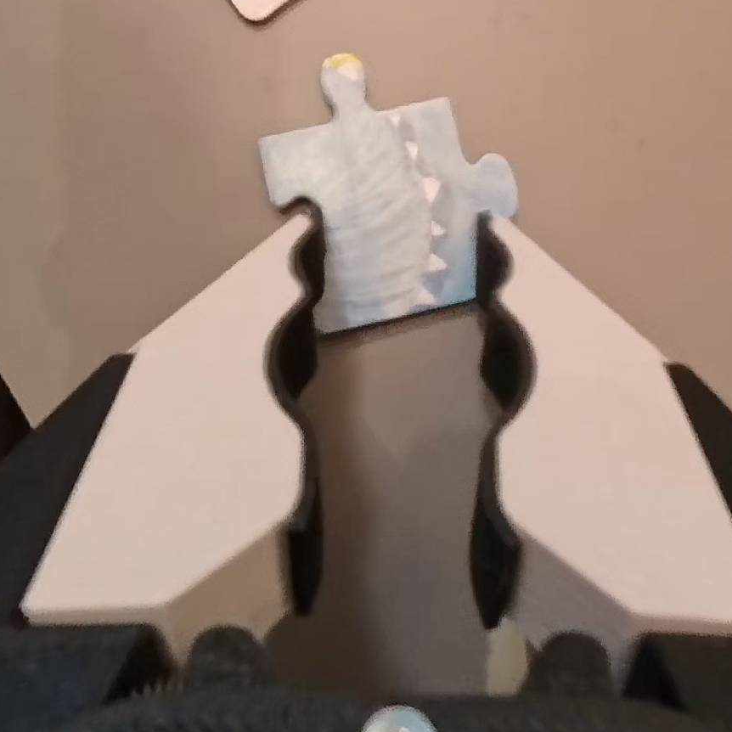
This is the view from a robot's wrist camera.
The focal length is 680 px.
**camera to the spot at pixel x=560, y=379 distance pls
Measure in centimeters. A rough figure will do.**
9 centimeters.

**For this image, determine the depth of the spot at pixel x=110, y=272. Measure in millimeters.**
162 millimeters.

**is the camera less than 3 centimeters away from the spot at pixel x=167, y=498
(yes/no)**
No.

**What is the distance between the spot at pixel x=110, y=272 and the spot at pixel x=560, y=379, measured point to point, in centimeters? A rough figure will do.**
11 centimeters.

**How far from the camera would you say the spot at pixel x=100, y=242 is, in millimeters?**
161 millimeters.

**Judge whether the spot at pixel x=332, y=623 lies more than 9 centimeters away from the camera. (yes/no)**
Yes.

